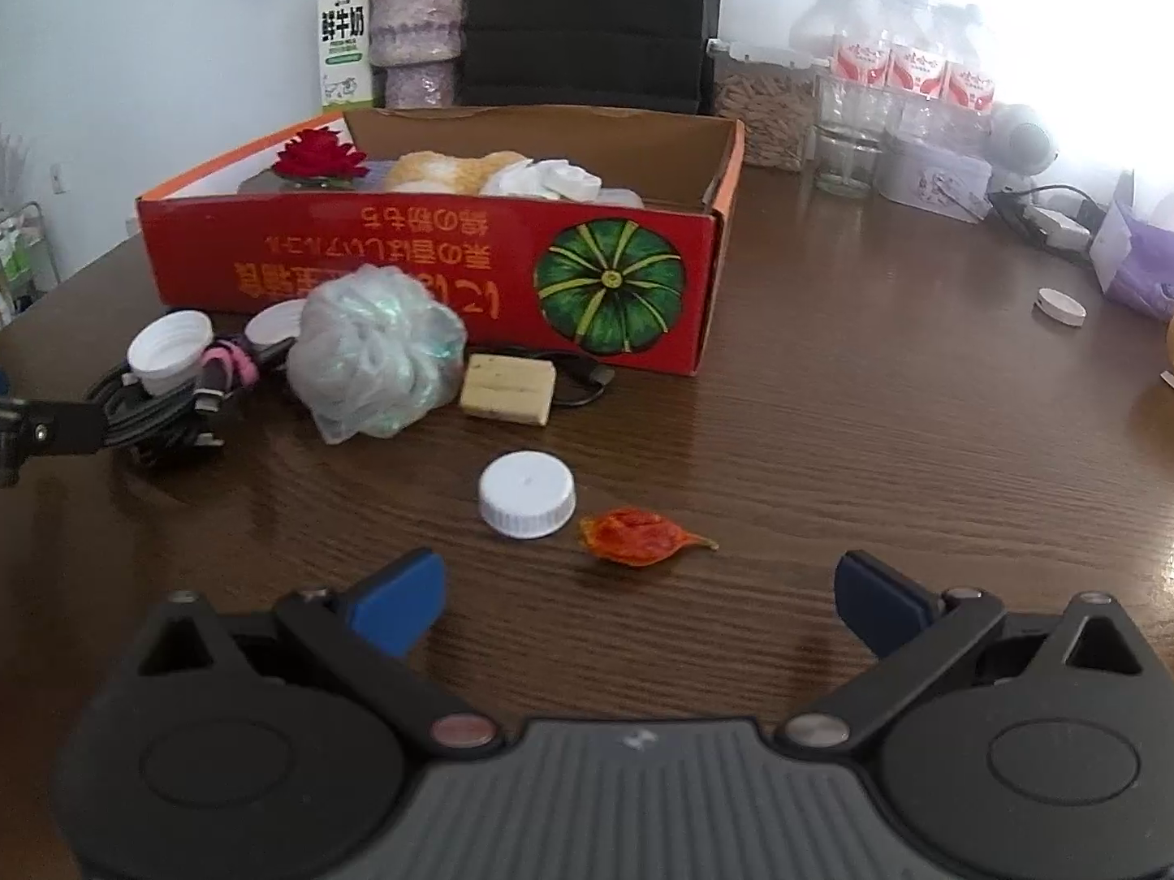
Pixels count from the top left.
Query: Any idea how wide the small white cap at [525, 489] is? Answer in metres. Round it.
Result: ~0.03m
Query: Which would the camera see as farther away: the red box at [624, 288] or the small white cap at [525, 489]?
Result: The red box
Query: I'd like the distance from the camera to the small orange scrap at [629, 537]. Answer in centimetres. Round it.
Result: ~17cm
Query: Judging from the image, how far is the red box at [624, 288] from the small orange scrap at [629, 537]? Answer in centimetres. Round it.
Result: ~10cm
